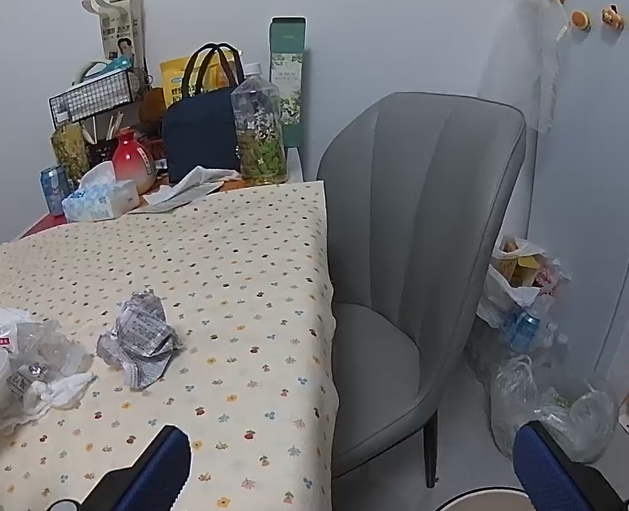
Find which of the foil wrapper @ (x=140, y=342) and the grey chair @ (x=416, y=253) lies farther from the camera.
The grey chair
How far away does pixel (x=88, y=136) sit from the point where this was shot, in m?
About 0.933 metres
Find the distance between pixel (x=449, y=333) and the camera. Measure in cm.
About 57.9 centimetres
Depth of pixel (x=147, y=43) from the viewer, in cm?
About 98.3 centimetres
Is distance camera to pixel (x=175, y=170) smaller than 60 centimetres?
Nope
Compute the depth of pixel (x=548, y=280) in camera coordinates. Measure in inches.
About 42.6 inches
